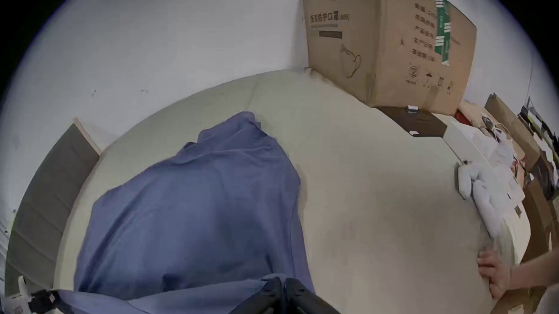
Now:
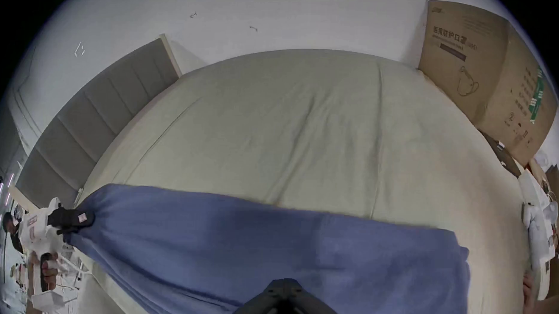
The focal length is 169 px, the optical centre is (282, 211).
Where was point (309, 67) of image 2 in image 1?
[180, 126]
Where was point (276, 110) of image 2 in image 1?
[140, 205]
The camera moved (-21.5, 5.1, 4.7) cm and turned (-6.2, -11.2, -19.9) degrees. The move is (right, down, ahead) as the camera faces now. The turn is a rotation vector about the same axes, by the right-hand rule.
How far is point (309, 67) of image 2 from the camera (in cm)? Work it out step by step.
Match in image 1: (180, 126)
Lens distortion: too large to triangulate
Depth ≈ 41.5 cm
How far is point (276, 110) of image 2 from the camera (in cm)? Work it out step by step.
Match in image 1: (140, 205)
Lens distortion: too large to triangulate
Depth ≈ 28.9 cm
